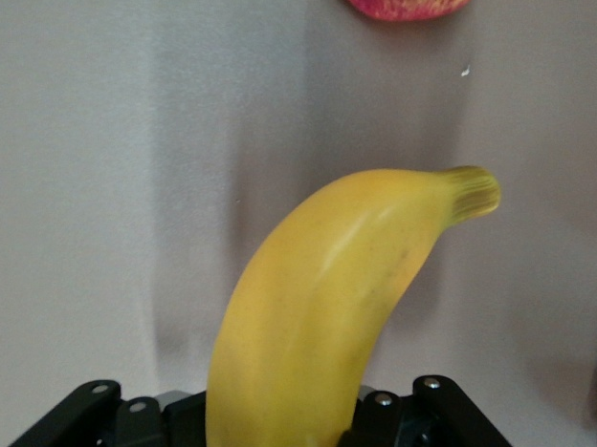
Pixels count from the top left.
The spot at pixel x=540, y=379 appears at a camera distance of 7.5in.
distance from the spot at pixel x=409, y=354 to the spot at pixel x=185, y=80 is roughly 6.3in
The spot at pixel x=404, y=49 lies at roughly 5.9in from the camera.
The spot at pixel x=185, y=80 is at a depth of 5.7in.
